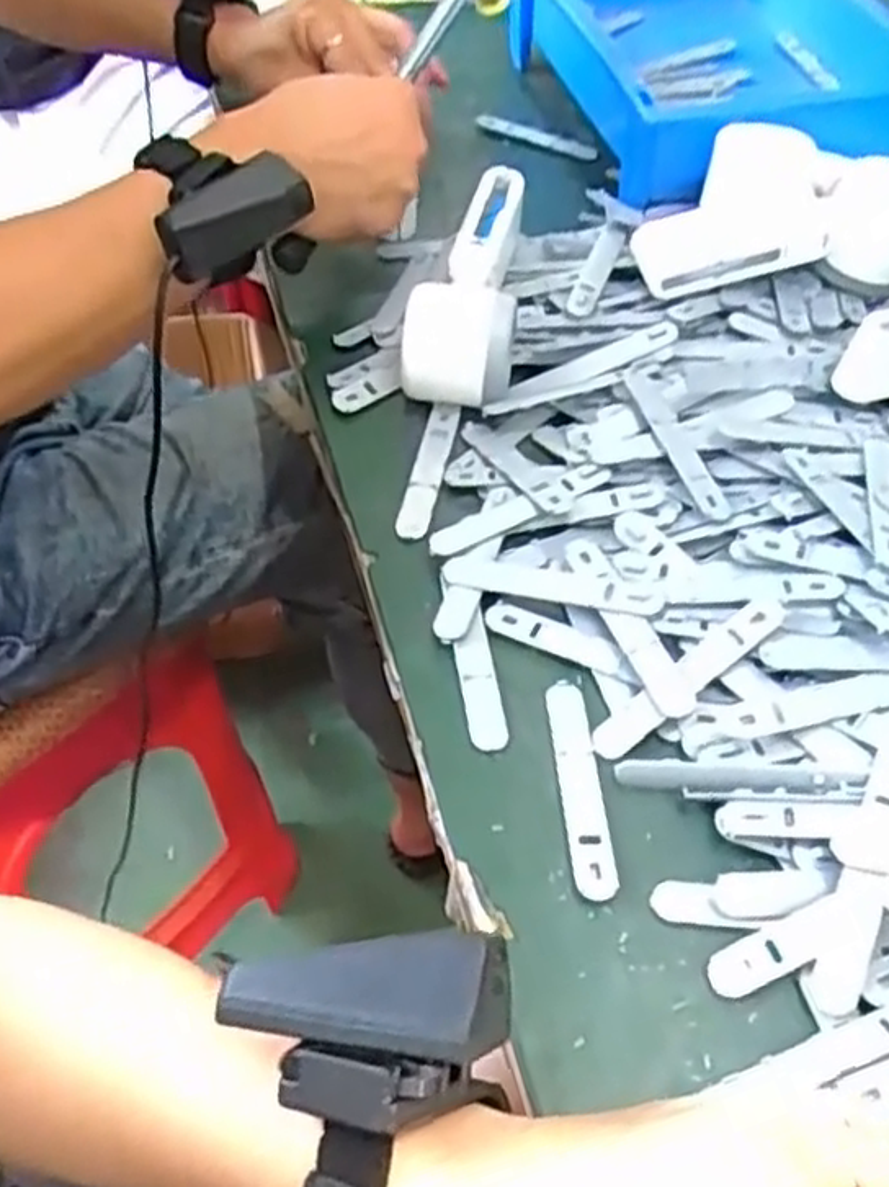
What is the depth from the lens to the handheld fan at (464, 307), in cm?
56.5
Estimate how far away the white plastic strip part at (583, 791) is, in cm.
39.8
